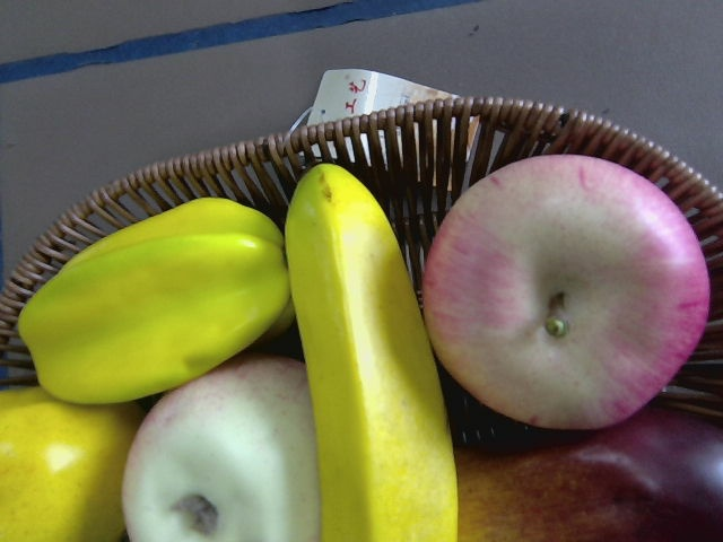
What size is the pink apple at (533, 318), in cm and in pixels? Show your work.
True span ≈ 7.6 cm
Edges: (465, 388), (661, 191)
Span in pixels = √((661 - 465)² + (388 - 191)²) = 278 px
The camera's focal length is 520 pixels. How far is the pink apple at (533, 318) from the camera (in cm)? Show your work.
Distance = focal length × true span / span in pixels = 520 × 7.6 / 278 = 14.2 cm
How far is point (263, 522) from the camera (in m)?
0.148
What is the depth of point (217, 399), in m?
0.160
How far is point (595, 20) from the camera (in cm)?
21.7
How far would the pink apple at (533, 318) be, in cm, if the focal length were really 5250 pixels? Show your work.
Distance = focal length × true span / span in pixels = 5250 × 7.6 / 278 = 143.5 cm
